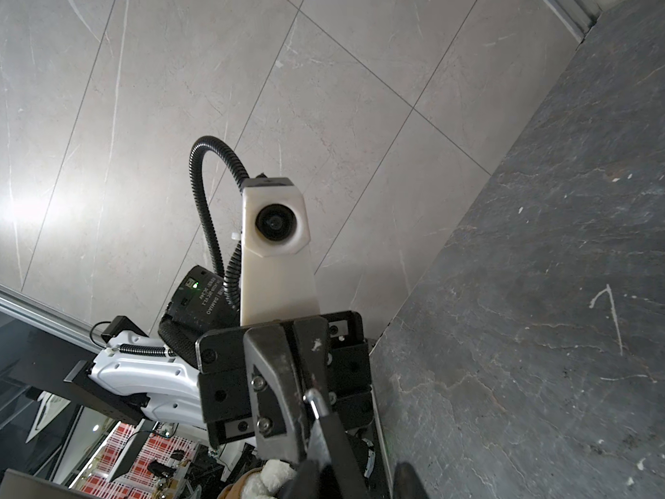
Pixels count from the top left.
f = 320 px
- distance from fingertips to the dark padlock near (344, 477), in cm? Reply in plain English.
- The dark padlock near (344, 477) sits 1.0 cm from the gripper's fingertips.
